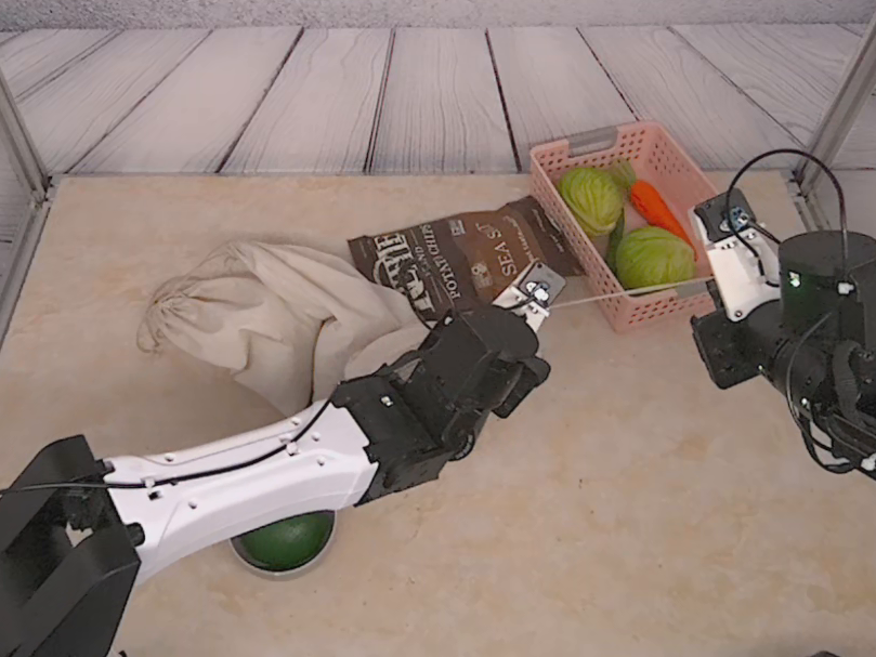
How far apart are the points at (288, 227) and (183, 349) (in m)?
0.269
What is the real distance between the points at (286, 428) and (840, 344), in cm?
35.3
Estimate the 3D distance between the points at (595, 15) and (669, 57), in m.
0.133
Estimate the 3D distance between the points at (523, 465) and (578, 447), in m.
0.071
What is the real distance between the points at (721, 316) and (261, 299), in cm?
52.9
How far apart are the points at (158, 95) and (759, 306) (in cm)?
85.8
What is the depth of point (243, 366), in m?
0.947
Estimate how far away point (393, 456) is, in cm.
56.3
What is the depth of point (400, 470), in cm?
57.8
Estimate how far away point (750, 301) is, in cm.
60.2
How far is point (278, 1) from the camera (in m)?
1.055
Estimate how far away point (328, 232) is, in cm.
118.2
